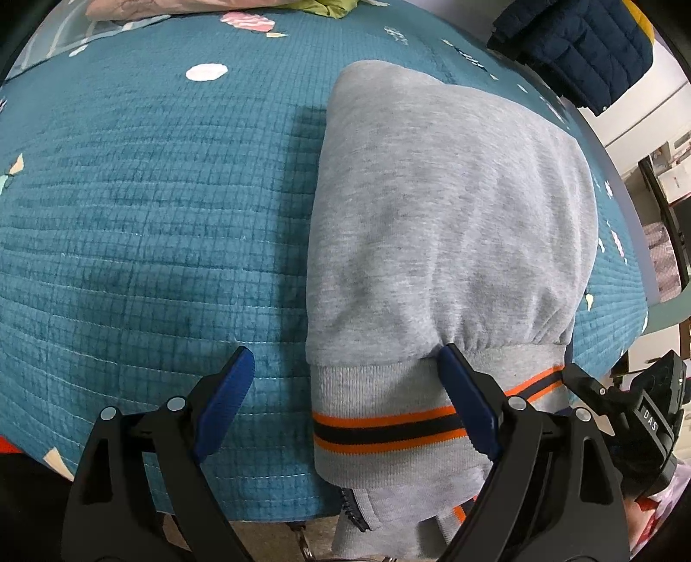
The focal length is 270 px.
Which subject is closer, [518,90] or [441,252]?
[441,252]

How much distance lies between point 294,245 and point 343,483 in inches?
5.01

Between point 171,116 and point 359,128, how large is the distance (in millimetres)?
149

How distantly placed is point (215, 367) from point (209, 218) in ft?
0.27

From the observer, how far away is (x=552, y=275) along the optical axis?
121 millimetres

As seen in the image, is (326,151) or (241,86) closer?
(326,151)

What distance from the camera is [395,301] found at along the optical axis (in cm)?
10.4

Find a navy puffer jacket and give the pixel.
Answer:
[579,47]

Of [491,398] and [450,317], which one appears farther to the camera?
[450,317]

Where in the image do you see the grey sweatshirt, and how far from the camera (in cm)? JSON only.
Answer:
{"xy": [445, 207], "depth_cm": 11.2}

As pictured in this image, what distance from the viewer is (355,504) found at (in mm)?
101

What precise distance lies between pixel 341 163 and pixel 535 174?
0.12 m

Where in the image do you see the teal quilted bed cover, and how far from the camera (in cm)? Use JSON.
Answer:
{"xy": [151, 215], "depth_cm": 12.1}

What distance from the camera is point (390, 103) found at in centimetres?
12.4

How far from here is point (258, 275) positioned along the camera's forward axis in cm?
13.4

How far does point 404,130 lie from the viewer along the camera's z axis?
0.12 metres

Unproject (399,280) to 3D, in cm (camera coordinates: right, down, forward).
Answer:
(2.1, 0.1, 10.5)

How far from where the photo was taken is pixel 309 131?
0.18 metres

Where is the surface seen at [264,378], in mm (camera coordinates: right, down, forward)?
(-40, 50, 120)

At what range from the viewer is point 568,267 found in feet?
0.41
